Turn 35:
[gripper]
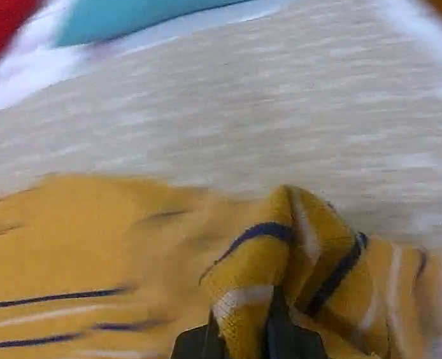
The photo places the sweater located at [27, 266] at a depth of 349 mm.
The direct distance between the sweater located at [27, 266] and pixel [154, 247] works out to 148 mm.
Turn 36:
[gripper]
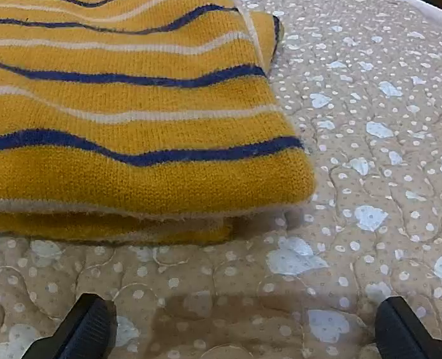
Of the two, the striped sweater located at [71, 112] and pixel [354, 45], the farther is pixel [354, 45].
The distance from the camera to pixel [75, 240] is 127 mm.
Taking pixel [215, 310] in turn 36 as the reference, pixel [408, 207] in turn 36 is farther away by 31 mm.
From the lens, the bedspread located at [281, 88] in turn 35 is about 422 mm away.
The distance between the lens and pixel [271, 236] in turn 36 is 131 mm.
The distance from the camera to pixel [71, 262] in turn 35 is 335 mm.
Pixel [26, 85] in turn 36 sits 117 mm from the camera.
